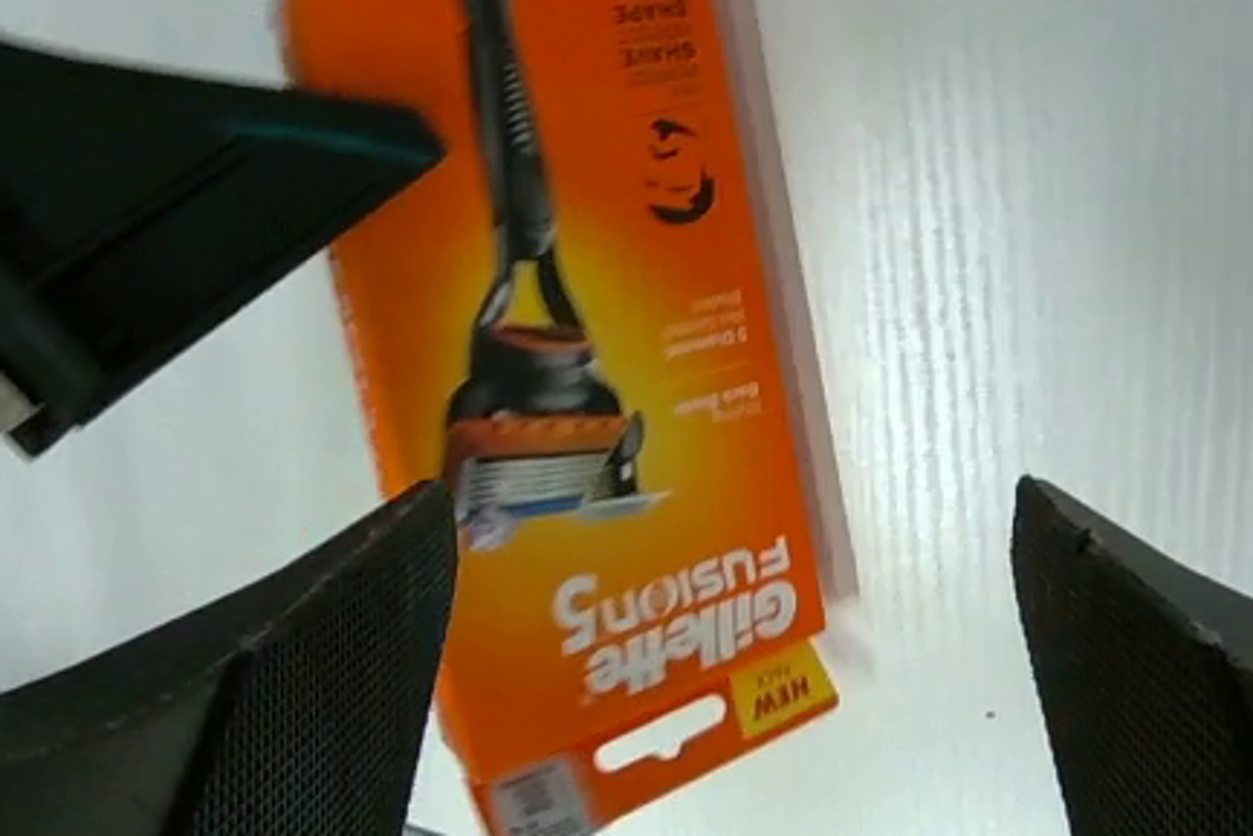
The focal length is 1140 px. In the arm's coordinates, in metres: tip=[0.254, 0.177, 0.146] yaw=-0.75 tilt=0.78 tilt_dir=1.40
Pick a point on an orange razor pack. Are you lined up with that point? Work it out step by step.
Orange razor pack: pixel (568, 342)
Where the gripper would land if it went straight down: (1010, 310)
Gap right in the image ≈ -0.082 m
Gap up in the image ≈ -0.003 m
Image right, in the arm's axes = (cos(yaw), sin(yaw)) = (cos(-0.75), sin(-0.75)) = (0.732, -0.682)
Image up, in the arm's axes = (-sin(yaw), cos(yaw)) = (0.682, 0.732)
Move = gap right × image right + gap up × image up = -0.082 × (0.732, -0.682) + (-0.003) × (0.682, 0.732) = (-0.062, 0.054) m
Target = tip + move = (0.254, 0.177) + (-0.062, 0.054) = (0.192, 0.231) m
Distance to move = √((-0.062)² + 0.054²) = 0.082 m
Lined up (within 0.02 m)? 0.082 ≥ 0.02, so no
